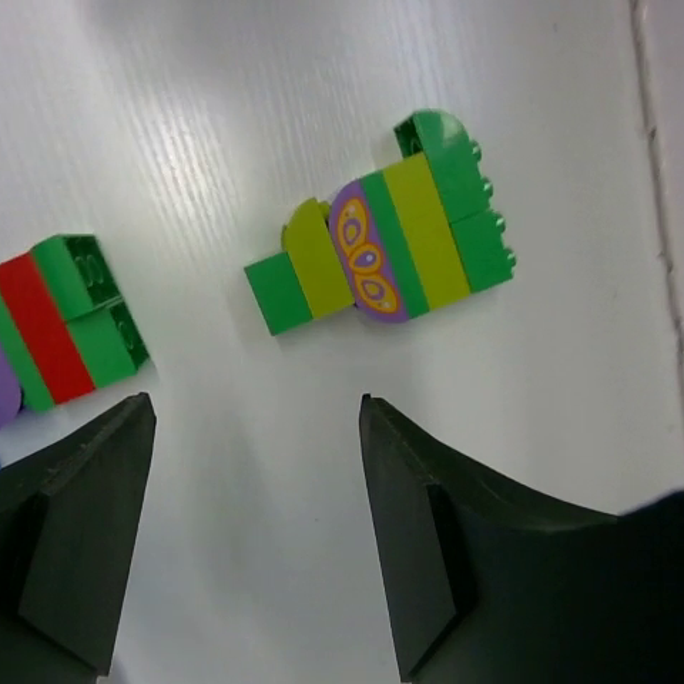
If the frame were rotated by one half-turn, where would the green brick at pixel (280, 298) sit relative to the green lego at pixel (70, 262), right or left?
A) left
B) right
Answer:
A) left
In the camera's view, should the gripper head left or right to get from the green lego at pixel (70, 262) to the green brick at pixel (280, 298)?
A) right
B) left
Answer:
A) right
